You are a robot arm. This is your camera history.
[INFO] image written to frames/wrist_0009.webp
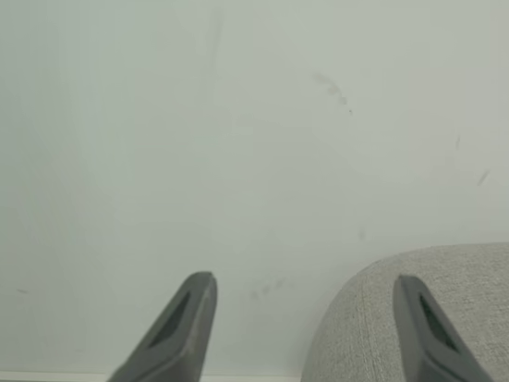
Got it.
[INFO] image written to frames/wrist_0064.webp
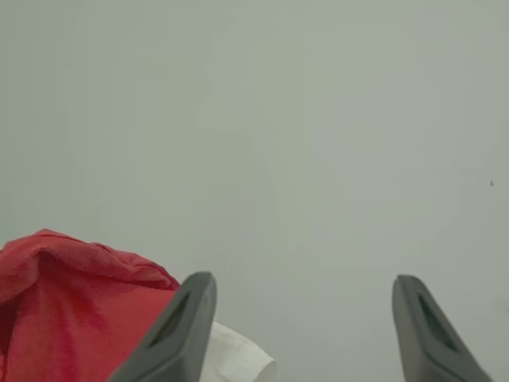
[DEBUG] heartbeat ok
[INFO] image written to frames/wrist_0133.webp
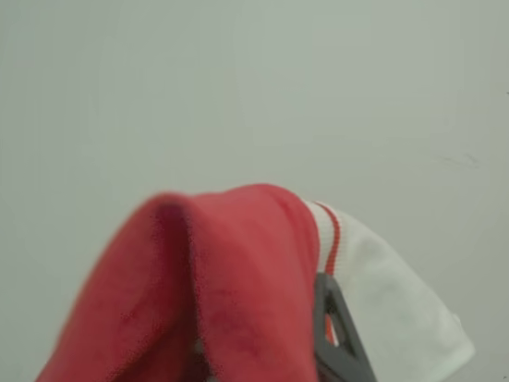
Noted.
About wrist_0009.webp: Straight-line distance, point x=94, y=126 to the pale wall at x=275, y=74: 0.181 metres.
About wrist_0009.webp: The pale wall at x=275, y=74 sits 0.433 metres from the camera.
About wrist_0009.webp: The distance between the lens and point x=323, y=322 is 0.330 metres.
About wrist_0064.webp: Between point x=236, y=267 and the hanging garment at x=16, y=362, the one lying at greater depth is point x=236, y=267.
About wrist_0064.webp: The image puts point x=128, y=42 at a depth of 0.708 metres.
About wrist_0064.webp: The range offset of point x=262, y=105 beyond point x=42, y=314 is 0.431 metres.
